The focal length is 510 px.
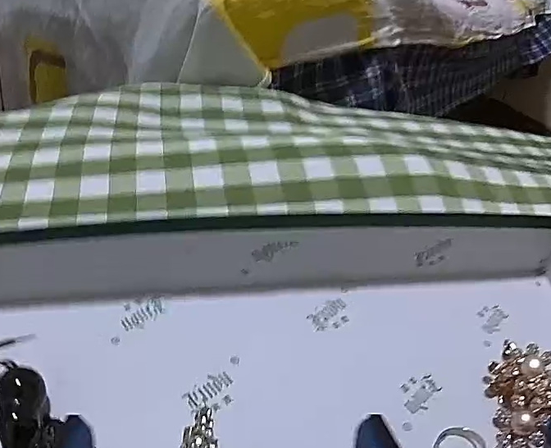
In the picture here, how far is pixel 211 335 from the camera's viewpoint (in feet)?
0.597

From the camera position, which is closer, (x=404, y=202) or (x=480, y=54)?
(x=404, y=202)

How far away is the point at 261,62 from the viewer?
1.333ft

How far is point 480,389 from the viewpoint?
178 mm

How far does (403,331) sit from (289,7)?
319mm

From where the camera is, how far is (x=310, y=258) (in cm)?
20.1

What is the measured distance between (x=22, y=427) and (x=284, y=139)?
0.209 metres

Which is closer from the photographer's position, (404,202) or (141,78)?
(404,202)

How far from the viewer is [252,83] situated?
1.291ft

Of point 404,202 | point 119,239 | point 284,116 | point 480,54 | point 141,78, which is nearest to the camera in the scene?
point 119,239

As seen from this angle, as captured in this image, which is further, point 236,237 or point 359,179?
point 359,179

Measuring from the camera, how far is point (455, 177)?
0.916 feet

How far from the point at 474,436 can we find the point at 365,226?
0.297 feet

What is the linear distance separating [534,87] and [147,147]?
5.284ft

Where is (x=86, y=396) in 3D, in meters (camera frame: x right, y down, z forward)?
(-0.063, 0.057, 0.154)

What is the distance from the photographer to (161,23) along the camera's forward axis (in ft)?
1.229

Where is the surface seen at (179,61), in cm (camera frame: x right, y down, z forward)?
(-7.2, -12.8, 37.5)

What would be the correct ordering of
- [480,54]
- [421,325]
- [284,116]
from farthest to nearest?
[480,54] > [284,116] > [421,325]

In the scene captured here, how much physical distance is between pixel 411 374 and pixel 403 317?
0.029m

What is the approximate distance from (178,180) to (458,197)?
0.153 m

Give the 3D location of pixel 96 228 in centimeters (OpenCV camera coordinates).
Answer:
(-6.4, 0.1, 17.4)

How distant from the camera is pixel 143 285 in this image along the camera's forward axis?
0.189 metres

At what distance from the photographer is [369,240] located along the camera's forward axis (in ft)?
0.666
